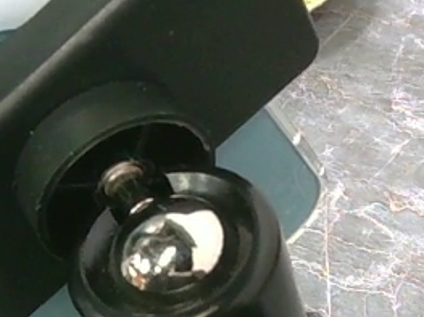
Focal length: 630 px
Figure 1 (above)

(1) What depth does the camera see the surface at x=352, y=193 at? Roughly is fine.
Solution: In camera coordinates, the surface at x=352, y=193 has a depth of 297 mm.
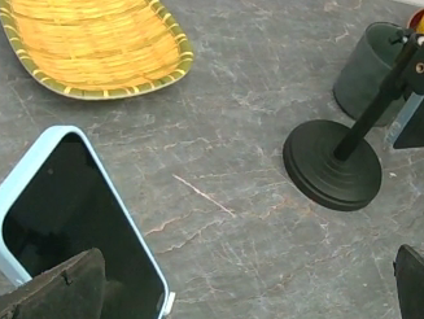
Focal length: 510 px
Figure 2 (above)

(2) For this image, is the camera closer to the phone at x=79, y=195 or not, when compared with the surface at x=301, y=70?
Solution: yes
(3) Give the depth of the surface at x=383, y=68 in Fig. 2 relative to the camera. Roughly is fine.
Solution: The estimated depth of the surface at x=383, y=68 in Fig. 2 from the camera is 535 mm.
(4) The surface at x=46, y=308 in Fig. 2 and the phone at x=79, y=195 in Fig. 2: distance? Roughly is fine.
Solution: The actual distance between the surface at x=46, y=308 in Fig. 2 and the phone at x=79, y=195 in Fig. 2 is close to 149 mm.
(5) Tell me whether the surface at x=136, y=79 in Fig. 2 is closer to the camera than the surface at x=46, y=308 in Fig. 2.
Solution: no
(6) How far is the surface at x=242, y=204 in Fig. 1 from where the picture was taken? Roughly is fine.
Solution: The surface at x=242, y=204 in Fig. 1 has a depth from the camera of 79 mm.
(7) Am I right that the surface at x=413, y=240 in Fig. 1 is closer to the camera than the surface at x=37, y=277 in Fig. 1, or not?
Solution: no
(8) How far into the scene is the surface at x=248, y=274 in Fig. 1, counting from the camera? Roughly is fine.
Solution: By my estimate, the surface at x=248, y=274 in Fig. 1 is 73 mm from the camera.
